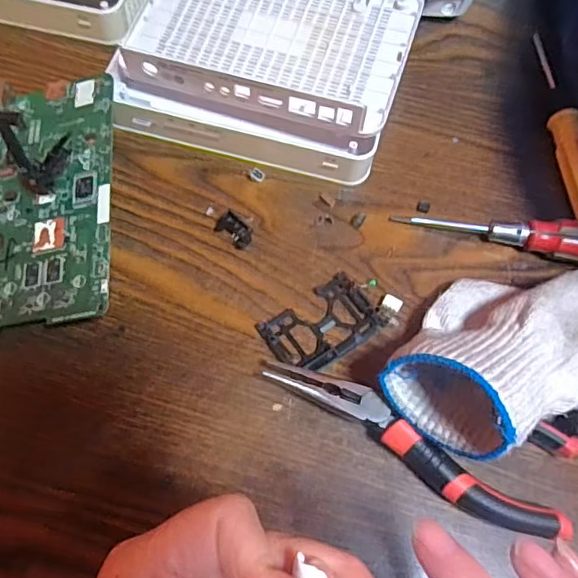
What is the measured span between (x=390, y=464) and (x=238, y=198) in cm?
17.8

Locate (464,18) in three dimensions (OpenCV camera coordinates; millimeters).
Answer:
(134, -207, 421)

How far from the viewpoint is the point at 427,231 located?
13.29 inches

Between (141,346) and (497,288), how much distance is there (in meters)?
0.199

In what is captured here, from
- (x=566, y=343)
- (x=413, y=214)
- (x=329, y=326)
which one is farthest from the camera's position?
(x=413, y=214)

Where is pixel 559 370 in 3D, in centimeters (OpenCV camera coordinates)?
(12.3, 3.7, 25.2)

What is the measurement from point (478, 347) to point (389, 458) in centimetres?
7.5

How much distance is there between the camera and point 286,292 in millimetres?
313

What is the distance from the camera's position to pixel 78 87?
326 mm

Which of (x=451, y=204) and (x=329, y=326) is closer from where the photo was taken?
(x=329, y=326)

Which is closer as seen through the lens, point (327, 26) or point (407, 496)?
point (407, 496)

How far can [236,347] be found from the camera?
0.296 meters

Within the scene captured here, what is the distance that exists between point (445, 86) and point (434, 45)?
0.039 metres

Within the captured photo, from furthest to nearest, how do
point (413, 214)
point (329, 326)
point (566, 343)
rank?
point (413, 214)
point (329, 326)
point (566, 343)

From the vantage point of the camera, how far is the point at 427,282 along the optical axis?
0.323m

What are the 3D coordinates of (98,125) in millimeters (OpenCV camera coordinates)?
(-113, -97, 312)

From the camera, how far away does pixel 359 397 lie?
0.906ft

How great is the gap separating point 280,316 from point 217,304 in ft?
0.121

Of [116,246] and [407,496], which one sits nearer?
[407,496]

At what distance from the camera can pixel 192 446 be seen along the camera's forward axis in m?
0.273

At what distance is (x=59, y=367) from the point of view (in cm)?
28.1

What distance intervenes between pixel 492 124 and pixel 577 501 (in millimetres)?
242

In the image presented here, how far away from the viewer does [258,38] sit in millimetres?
351
